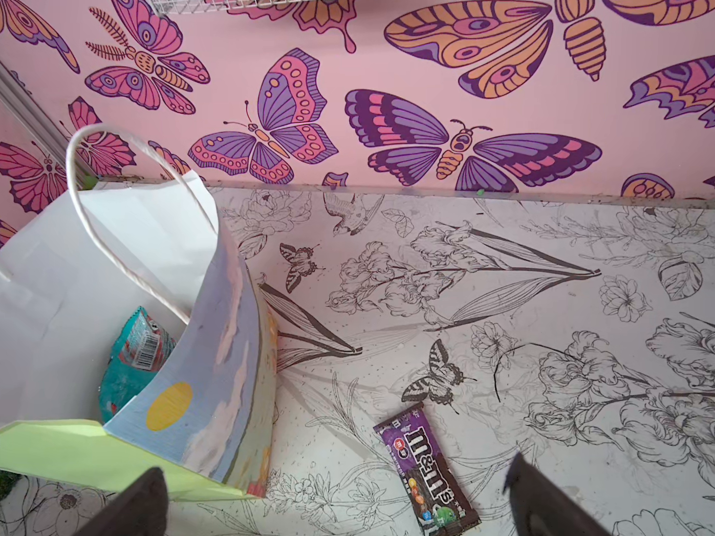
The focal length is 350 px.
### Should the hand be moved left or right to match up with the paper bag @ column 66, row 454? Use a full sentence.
The side of the gripper that the paper bag @ column 66, row 454 is on is the left.

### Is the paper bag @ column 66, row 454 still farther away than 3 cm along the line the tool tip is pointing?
yes

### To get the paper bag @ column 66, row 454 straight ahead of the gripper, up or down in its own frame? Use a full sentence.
In the tool frame, pointing straight at the paper bag @ column 66, row 454 requires the gripper to move down.

